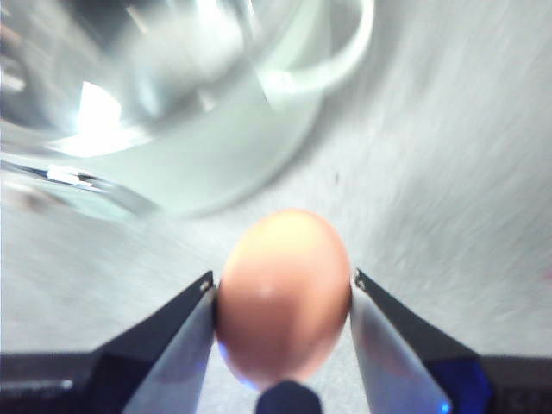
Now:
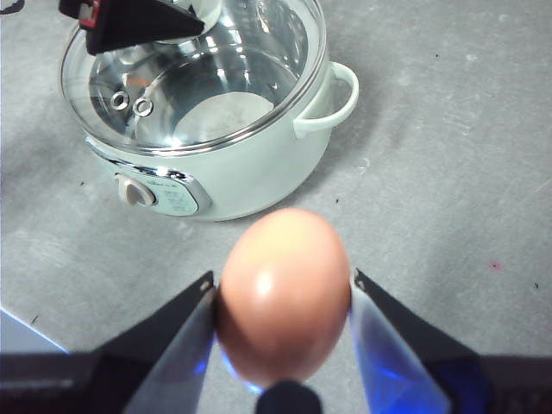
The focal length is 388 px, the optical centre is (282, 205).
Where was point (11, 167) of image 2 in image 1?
out of view
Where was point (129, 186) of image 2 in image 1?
[24, 194]
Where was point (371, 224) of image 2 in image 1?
[384, 212]
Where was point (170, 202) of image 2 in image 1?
[91, 209]
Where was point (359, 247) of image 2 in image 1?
[367, 246]
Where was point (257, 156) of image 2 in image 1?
[205, 145]
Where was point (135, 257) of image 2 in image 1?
[75, 262]
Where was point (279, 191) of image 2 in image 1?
[252, 177]
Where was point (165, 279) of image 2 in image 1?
[114, 293]
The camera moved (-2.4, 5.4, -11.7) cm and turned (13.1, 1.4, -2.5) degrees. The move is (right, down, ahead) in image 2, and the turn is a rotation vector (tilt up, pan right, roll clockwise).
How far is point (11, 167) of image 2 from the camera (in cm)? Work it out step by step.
Same point in image 1: out of view, so can't triangulate
Estimated depth ~ 48.9 cm
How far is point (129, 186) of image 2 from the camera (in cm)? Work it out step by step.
Same point in image 1: (24, 194)
Lens distortion: small
Without the rotation = (24, 194) rotated by (-13.1, -1.4, 2.5) degrees = (4, 272)
Disparity in x = 4 - 129 = -125 px
Pixels from centre = 4 - 282 = -278 px
Depth = (focal length * move right - pixels from centre * move ahead) / disparity = (388 * (-2.4) - (-278) * (-11.7)) / (-125) = (-931.2 - 3252.6) / (-125) = -4183.8 / (-125) = 33.5 cm
